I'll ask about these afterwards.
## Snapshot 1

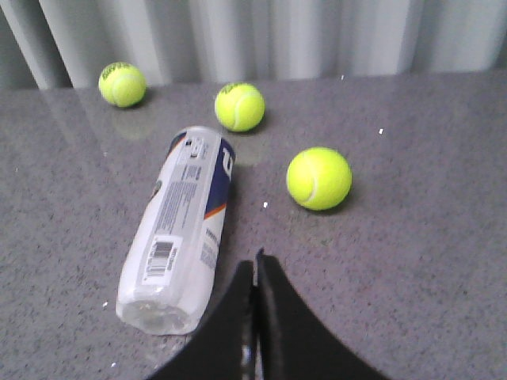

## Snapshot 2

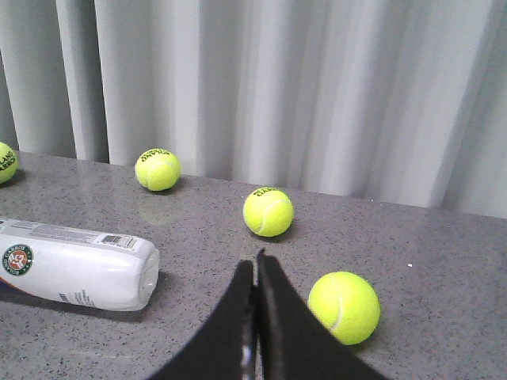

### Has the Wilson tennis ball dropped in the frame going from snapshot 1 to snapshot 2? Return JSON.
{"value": "yes"}

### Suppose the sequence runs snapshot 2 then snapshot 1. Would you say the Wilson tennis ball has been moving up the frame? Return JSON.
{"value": "yes"}

